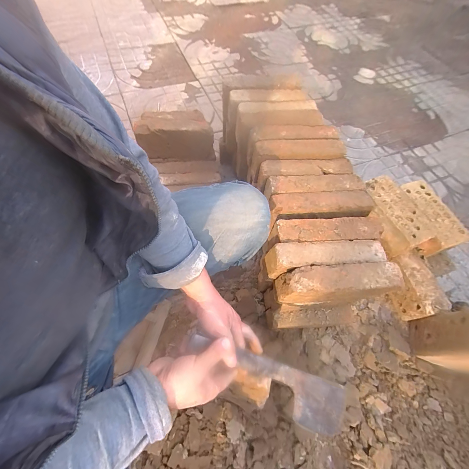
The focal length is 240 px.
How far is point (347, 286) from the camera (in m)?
0.459
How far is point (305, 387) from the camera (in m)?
0.404
